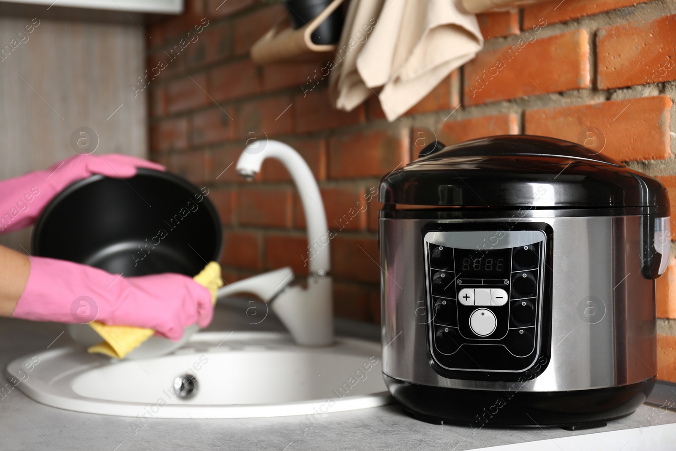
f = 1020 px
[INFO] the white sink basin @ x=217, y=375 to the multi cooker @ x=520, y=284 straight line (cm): 53.6
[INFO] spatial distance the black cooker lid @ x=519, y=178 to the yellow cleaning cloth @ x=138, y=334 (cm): 52.0
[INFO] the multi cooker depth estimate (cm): 93.3
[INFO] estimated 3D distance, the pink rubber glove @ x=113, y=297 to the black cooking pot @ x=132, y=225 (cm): 27.4
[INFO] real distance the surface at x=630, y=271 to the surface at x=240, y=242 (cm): 101.6
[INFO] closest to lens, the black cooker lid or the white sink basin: black cooker lid
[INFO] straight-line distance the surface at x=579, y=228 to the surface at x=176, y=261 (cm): 67.1
